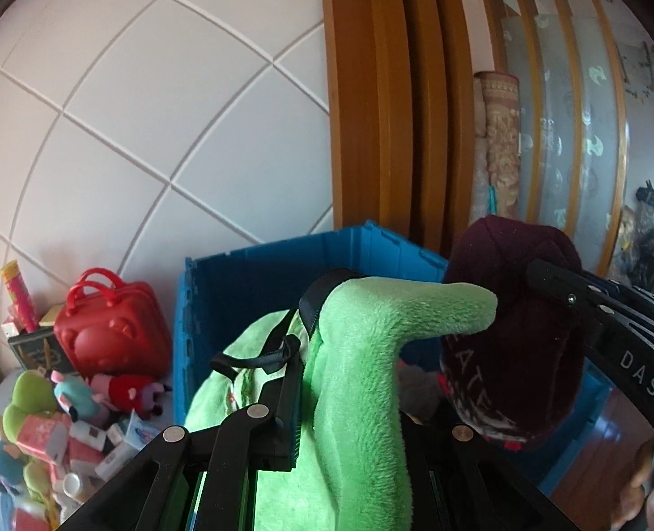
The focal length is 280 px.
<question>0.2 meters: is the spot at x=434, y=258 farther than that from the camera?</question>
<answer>yes</answer>
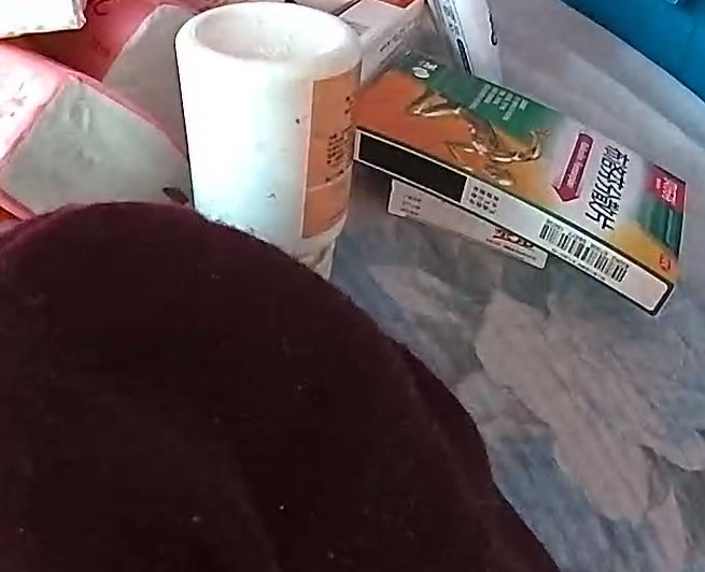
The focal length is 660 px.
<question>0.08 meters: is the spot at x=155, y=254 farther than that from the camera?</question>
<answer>yes</answer>
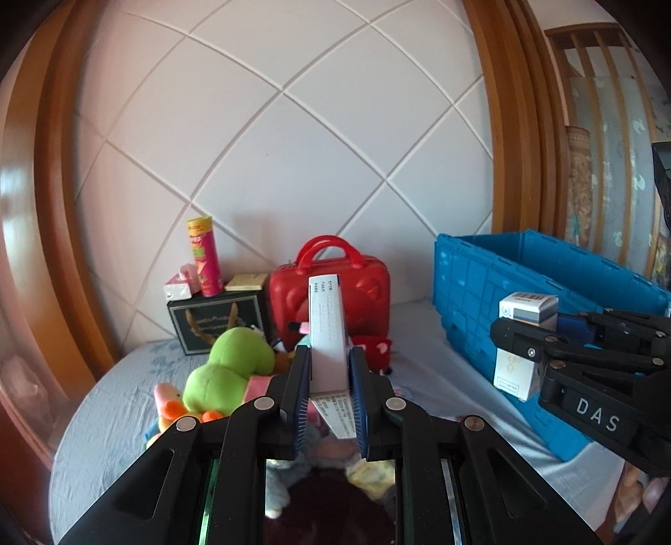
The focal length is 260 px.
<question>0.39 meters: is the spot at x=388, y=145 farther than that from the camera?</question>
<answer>yes</answer>
